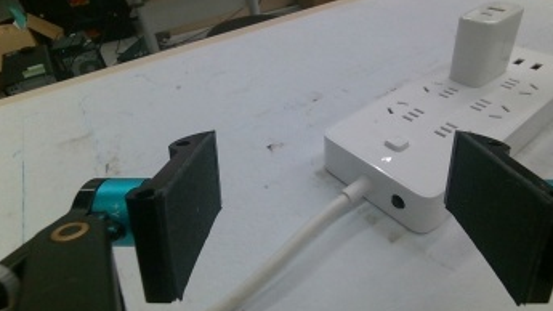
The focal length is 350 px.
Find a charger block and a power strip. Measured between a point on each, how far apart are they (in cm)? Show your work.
Charger block: pixel (486, 44), depth ≈ 24.0 cm
Power strip: pixel (460, 109), depth ≈ 23.7 cm
Offset in the image plane ≈ 5.0 cm
Depth offset = 24.0 - 23.7 = 0.3 cm
Straight-line distance = √(offset in the image plane² + depth offset²) = √(5.0² + 0.3²) = 5.0 cm
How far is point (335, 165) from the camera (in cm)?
22.9
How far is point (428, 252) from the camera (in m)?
0.185
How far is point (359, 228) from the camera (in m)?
0.202
